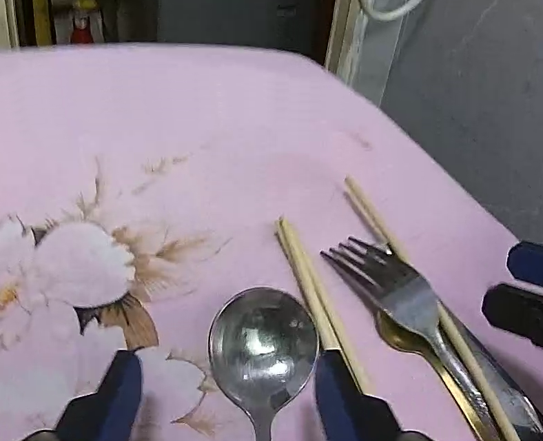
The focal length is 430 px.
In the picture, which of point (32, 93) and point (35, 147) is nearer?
point (35, 147)

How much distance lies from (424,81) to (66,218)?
86.0 centimetres

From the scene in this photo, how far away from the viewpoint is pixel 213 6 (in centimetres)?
104.9

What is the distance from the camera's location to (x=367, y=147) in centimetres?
27.9

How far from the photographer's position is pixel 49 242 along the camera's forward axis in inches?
7.06

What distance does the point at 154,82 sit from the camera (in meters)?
0.31

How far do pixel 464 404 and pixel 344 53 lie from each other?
889 mm

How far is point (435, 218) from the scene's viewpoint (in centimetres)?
23.6

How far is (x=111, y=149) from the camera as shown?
241 millimetres

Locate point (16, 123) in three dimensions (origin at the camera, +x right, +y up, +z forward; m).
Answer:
(-0.173, 0.070, 0.248)

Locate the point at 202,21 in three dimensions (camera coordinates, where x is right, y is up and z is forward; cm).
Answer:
(-17.5, 55.4, 106.7)

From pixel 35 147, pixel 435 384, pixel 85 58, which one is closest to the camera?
pixel 435 384

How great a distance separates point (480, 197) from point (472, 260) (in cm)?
65.4

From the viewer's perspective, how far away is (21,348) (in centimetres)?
13.7

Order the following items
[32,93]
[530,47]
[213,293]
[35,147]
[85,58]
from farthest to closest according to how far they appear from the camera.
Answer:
[530,47], [85,58], [32,93], [35,147], [213,293]

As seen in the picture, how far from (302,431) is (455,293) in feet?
0.34

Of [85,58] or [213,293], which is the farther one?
[85,58]

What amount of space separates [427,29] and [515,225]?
443 millimetres

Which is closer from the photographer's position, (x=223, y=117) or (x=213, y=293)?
(x=213, y=293)

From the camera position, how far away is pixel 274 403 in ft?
0.47

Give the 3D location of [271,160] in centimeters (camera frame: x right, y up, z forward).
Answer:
(0.0, 3.6, 25.7)

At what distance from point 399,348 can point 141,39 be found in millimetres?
1270

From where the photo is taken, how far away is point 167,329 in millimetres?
162
